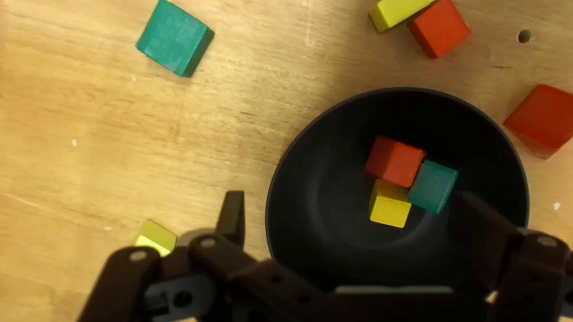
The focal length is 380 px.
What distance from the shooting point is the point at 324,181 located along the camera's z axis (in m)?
0.308

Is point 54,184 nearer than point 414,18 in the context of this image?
No

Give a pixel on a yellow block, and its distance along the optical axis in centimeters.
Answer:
(390, 205), 28.5 centimeters

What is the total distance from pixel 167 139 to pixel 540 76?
294 millimetres

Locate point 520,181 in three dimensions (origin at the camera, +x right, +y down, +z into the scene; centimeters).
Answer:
(15.2, 1.3, 24.9)

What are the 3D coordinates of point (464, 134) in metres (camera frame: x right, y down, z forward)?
(0.126, -0.019, 0.272)

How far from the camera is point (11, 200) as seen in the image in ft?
1.046

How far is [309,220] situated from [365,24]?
0.157 m

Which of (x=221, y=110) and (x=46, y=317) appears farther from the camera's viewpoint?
(x=46, y=317)

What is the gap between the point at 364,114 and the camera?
0.927ft

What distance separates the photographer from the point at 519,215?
0.836 ft

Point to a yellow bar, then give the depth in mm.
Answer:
(403, 6), 259 mm

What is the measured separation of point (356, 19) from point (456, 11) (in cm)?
6.9

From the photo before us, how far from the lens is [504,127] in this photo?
0.999 feet

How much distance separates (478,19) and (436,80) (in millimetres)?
51

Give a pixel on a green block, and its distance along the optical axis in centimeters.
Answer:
(434, 186), 27.1 centimeters

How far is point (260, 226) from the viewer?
0.321 metres

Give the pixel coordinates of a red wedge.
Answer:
(550, 116)

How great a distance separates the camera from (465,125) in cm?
26.6

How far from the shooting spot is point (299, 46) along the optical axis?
0.963ft

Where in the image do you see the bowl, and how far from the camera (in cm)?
(322, 155), 30.0 cm

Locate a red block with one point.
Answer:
(395,162)
